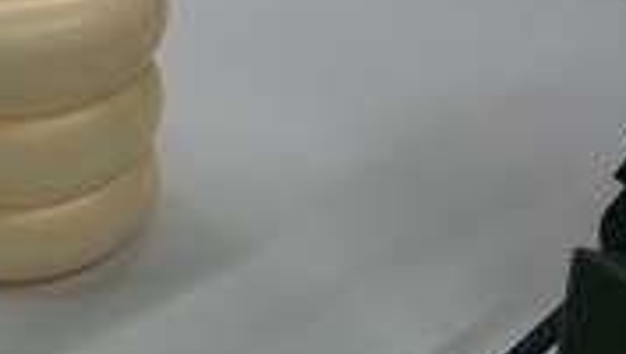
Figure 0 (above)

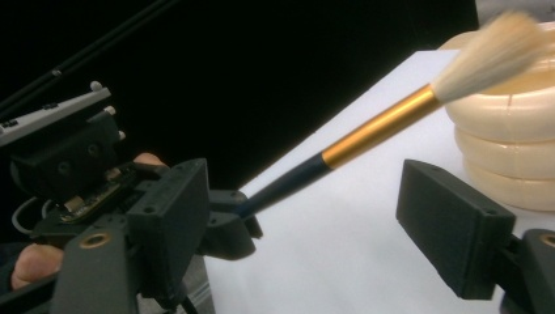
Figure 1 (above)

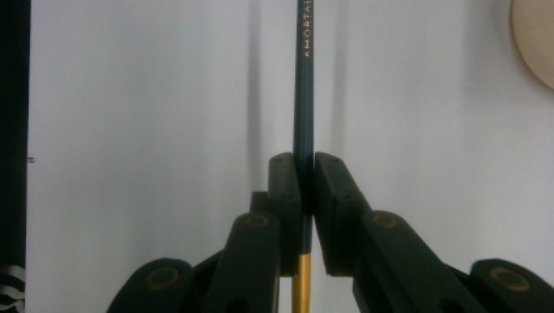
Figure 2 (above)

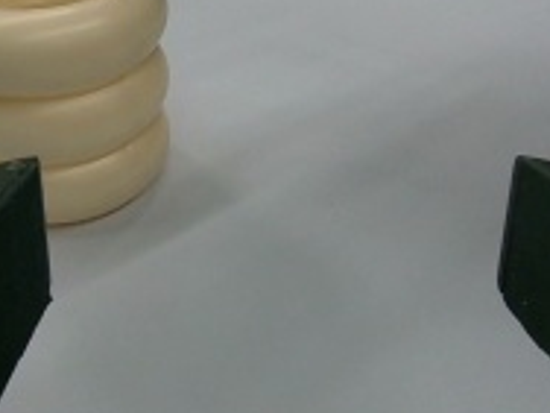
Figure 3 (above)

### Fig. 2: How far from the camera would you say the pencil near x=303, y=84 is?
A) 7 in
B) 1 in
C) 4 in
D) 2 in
C)

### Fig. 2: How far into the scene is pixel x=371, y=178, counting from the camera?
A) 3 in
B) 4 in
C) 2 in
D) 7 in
D)

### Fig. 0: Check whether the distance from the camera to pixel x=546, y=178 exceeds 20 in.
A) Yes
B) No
B)

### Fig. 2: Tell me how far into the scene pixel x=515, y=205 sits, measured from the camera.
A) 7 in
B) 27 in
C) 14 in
A)

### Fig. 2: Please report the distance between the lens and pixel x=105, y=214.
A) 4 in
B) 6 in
B)

